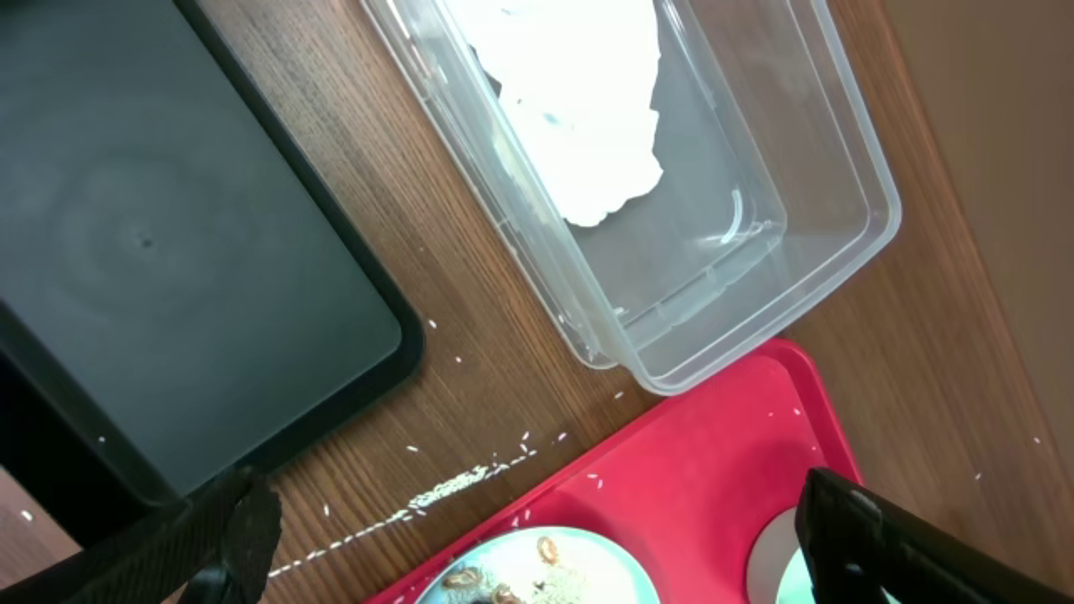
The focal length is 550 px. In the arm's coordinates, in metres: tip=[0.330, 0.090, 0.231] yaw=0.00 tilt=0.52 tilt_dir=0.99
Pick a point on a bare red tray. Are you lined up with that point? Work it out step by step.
Bare red tray: pixel (680, 487)
Going straight down, the gripper lands at: (413, 346)
Gap right in the image ~ 0.187 m
Gap up in the image ~ -0.106 m
Image right, in the arm's axes = (cos(yaw), sin(yaw)) = (cos(0.00), sin(0.00)) = (1.000, 0.000)
Image up, in the arm's axes = (-sin(yaw), cos(yaw)) = (0.000, 1.000)
Move = gap right * image right + gap up * image up = 0.187 * (1.000, 0.000) + (-0.106) * (0.000, 1.000) = (0.187, -0.106) m
Target = tip + move = (0.330, 0.090) + (0.187, -0.106) = (0.517, -0.016) m
Length of the move = sqrt(0.187**2 + (-0.106)**2) = 0.215 m
Lined up (within 0.02 m)? 0.215 >= 0.02, so no
